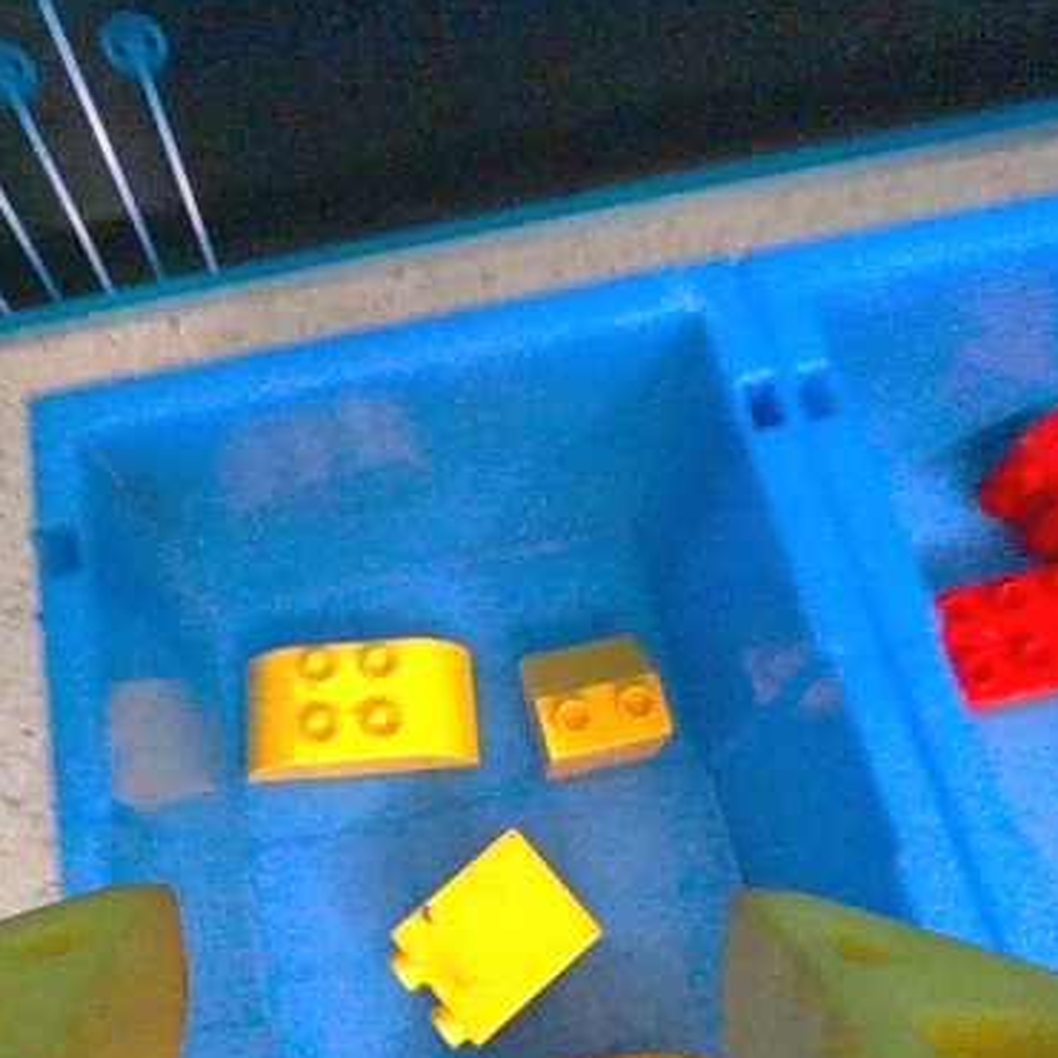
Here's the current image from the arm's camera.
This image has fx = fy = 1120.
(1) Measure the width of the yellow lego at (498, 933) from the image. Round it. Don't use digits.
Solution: four centimetres
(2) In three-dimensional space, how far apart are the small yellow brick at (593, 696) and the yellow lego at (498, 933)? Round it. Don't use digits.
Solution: six centimetres
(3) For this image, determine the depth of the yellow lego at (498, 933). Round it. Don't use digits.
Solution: twenty-six centimetres
